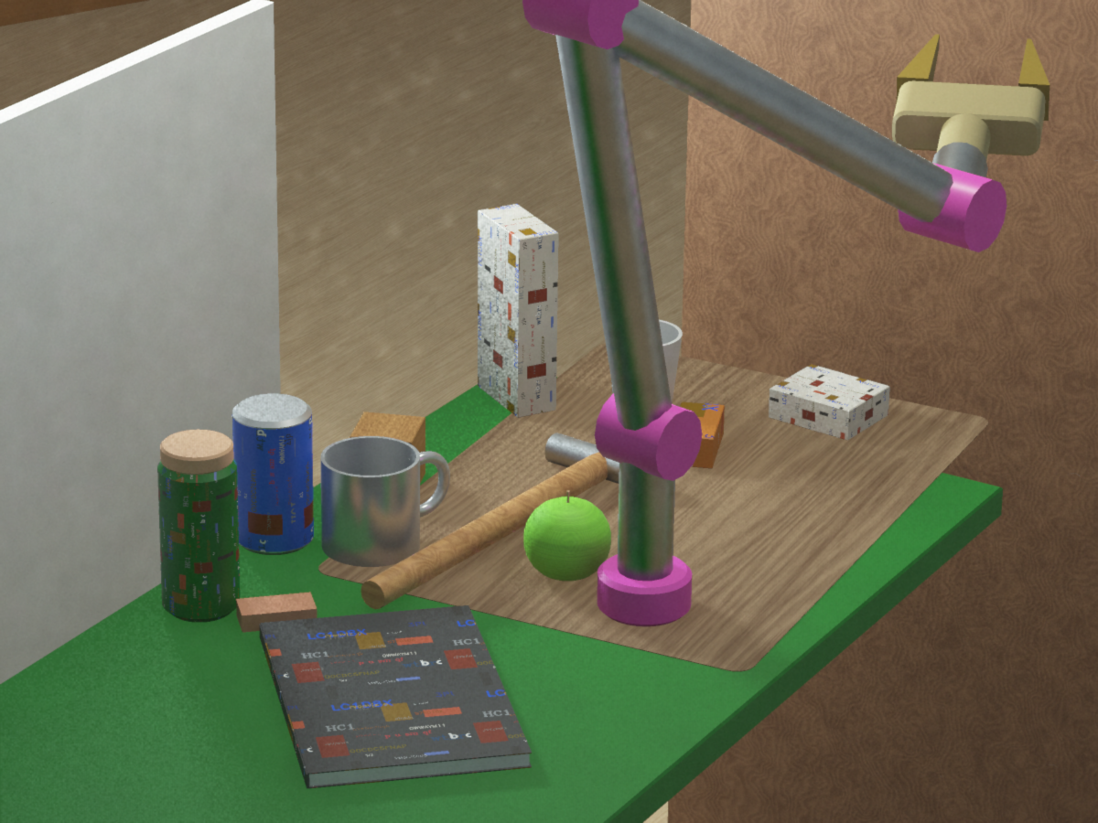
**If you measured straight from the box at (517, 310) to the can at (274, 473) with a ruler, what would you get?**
Approx. 1.2 feet

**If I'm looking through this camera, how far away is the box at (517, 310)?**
Approx. 11.0 feet

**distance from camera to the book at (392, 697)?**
Approx. 9.4 feet

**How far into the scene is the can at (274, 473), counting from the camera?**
Approx. 10.1 feet

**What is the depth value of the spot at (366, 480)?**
Approx. 10.1 feet

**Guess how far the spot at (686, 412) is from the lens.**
Approx. 9.7 feet

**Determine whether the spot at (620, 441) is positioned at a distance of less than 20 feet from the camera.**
Yes

